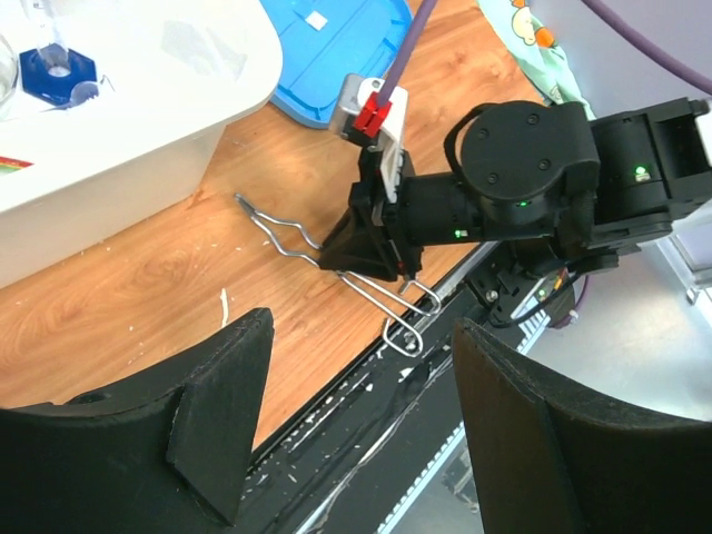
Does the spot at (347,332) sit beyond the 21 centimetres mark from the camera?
Yes
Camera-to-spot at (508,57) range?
Approximately 62.8 centimetres
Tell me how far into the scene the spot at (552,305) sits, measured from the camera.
Approximately 54.2 centimetres
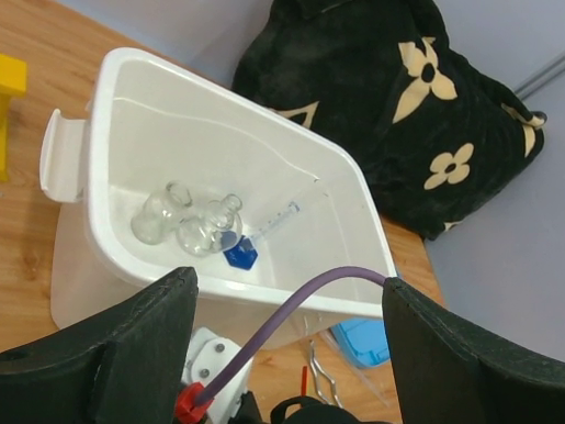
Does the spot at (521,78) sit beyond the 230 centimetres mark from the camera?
No
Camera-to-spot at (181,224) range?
Approximately 51.4 centimetres
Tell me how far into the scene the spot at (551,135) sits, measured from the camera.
Approximately 89.4 centimetres
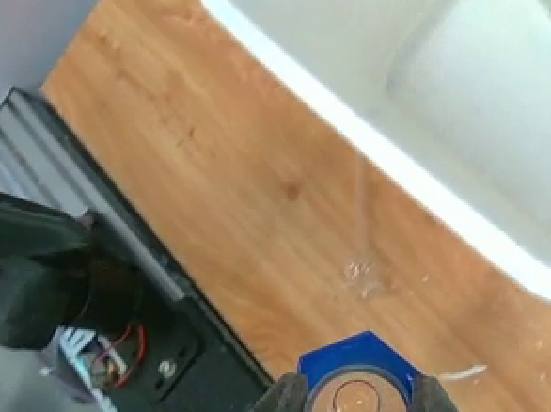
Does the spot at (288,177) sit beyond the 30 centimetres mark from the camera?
Yes
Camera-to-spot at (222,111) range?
Approximately 66.7 centimetres
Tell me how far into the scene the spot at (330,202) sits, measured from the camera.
Approximately 57.5 centimetres
